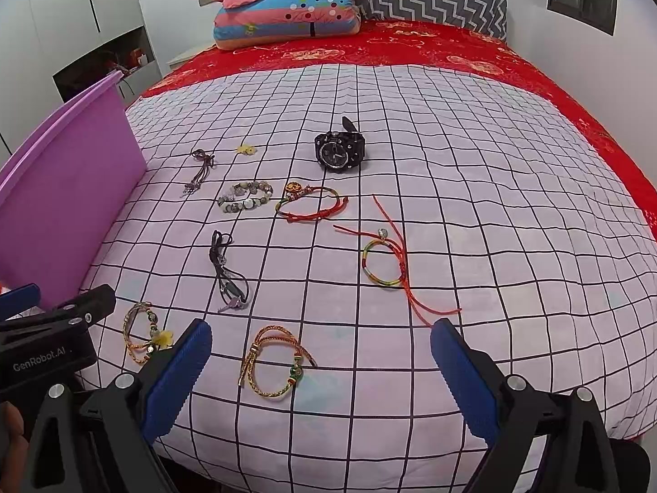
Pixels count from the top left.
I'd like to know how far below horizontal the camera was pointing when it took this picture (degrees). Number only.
53
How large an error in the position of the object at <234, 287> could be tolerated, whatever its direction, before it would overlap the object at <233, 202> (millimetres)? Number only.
37
